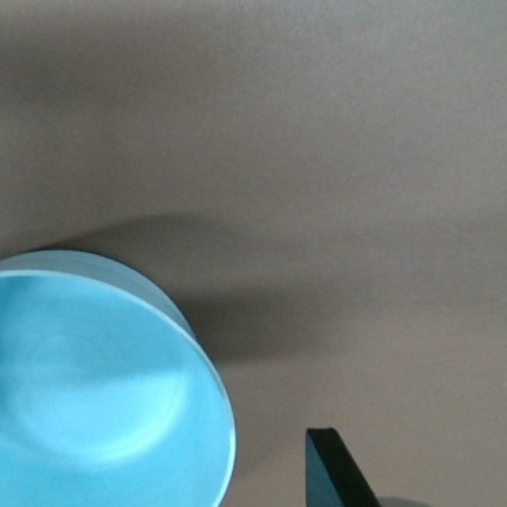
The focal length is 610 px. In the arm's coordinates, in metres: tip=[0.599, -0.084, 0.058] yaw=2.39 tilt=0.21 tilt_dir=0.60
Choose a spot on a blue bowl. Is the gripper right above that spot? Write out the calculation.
Blue bowl: at (64, 377)
Spot straight below the gripper: (145, 326)
Gap right in the image ≈ -0.032 m
Gap up in the image ≈ -0.023 m
Image right, in the arm's axes = (cos(yaw), sin(yaw)) = (cos(2.39), sin(2.39)) = (-0.731, 0.683)
Image up, in the arm's axes = (-sin(yaw), cos(yaw)) = (-0.683, -0.731)
Move = gap right * image right + gap up * image up = -0.032 * (-0.731, 0.683) + (-0.023) * (-0.683, -0.731) = (0.039, -0.005) m
Target = tip + move = (0.599, -0.084) + (0.039, -0.005) = (0.638, -0.089) m
Distance to move = sqrt(0.039^2 + (-0.005)^2) = 0.039 m
Lined up (within 0.02 m)? 0.039 >= 0.02, so no
